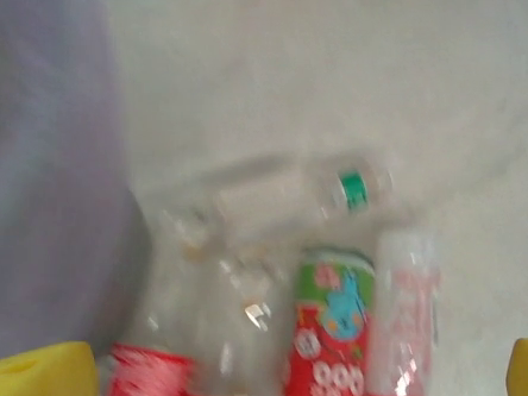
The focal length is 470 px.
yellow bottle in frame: No.
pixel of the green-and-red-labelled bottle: 334,338
